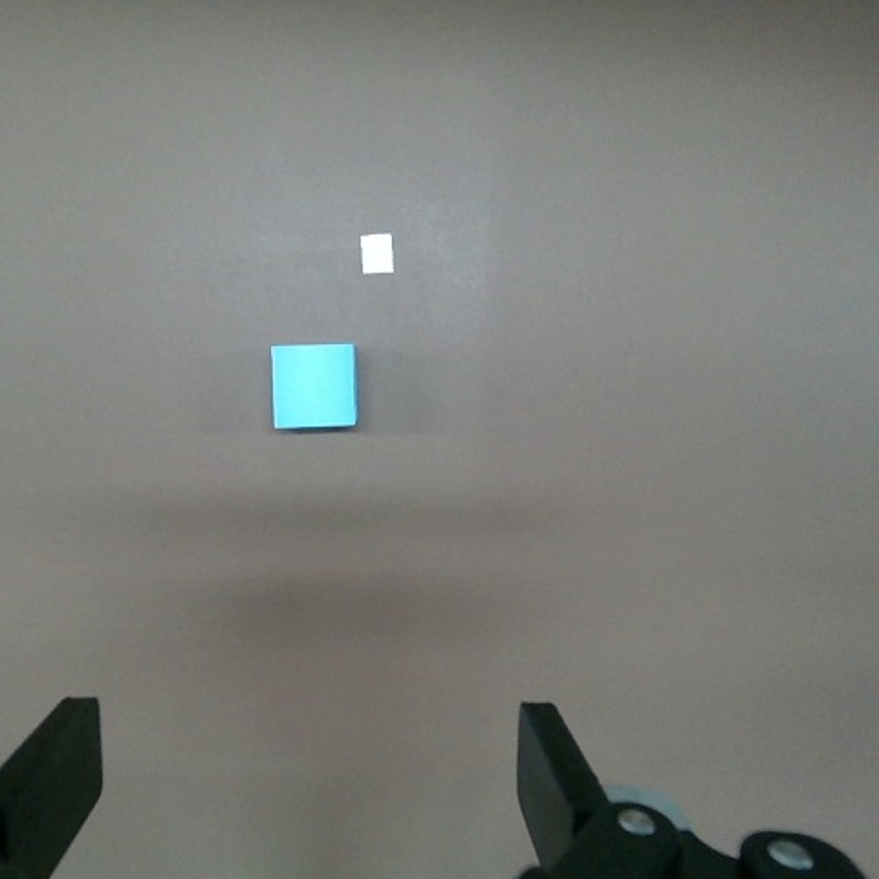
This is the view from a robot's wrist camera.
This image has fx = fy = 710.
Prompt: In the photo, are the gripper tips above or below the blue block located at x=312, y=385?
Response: Below

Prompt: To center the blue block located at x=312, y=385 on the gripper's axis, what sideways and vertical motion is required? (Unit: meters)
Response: Left 0.024 meters, up 0.076 meters

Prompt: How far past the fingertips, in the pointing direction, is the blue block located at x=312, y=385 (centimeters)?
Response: 37.1 centimeters

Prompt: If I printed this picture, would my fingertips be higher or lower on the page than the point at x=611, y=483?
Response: Lower

